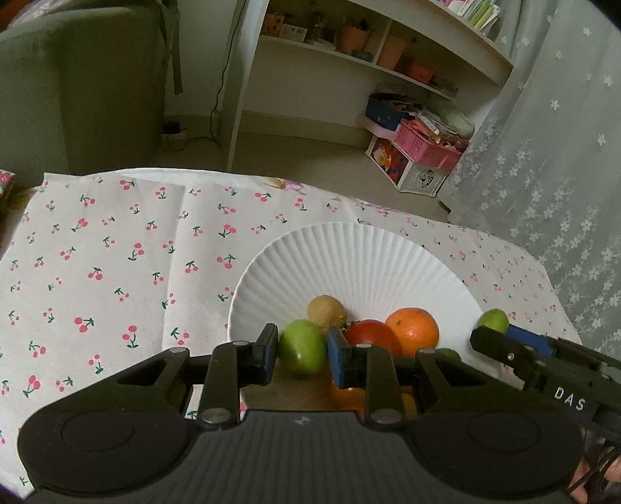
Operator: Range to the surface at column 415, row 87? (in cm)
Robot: It's 109.6 cm away.
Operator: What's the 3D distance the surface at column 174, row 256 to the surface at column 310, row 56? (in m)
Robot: 1.093 m or so.
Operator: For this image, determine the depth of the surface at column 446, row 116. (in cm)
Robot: Looks like 102.3 cm.
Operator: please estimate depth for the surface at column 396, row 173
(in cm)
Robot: Depth: 113.9 cm.
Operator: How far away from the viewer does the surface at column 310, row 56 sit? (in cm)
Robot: Close to 92.6 cm.
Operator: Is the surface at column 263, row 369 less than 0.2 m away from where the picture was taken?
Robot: Yep
